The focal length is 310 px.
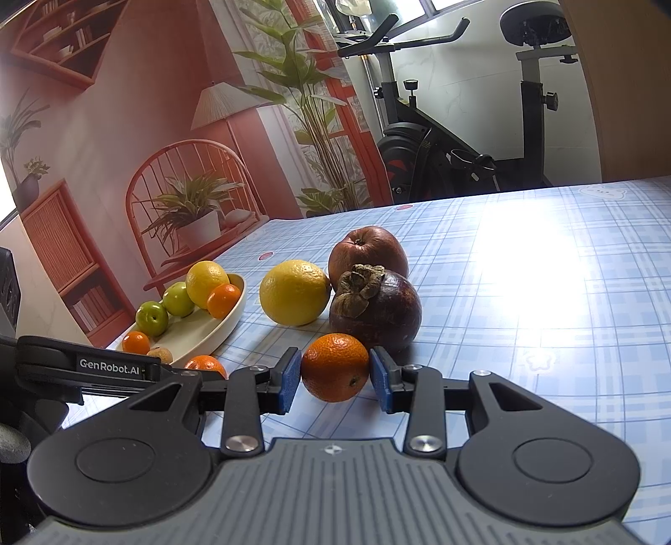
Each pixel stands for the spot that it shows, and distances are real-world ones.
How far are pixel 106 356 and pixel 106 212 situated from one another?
0.857 m

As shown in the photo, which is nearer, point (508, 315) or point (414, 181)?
point (508, 315)

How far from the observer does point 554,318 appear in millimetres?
162

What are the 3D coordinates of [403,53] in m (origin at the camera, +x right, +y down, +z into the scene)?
(0.327, -1.012, 1.144)

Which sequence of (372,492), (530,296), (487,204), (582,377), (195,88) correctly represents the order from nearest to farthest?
1. (372,492)
2. (582,377)
3. (530,296)
4. (487,204)
5. (195,88)

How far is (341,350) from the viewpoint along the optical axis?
131mm

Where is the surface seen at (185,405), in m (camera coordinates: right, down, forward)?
(-0.037, 0.033, 0.069)

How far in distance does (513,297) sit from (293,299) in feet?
0.543

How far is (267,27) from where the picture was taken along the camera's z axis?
32.51 inches

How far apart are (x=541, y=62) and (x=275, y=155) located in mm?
1001

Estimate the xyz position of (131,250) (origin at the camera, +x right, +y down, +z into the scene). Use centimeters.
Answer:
(-60.4, -7.7, 80.6)

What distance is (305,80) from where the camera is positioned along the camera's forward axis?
94.2 centimetres

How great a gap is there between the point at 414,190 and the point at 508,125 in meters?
0.482

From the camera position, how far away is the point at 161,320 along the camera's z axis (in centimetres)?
35.2

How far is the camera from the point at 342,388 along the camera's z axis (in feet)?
0.425

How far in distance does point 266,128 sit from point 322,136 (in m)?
0.205

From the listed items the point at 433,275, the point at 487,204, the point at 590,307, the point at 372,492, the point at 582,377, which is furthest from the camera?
the point at 487,204

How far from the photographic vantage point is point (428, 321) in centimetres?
21.6

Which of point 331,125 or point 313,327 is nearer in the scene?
point 313,327

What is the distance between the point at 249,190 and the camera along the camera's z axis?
3.136ft

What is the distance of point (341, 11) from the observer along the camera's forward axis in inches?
47.84

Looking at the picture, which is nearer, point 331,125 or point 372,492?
point 372,492

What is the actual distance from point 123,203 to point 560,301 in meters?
0.999
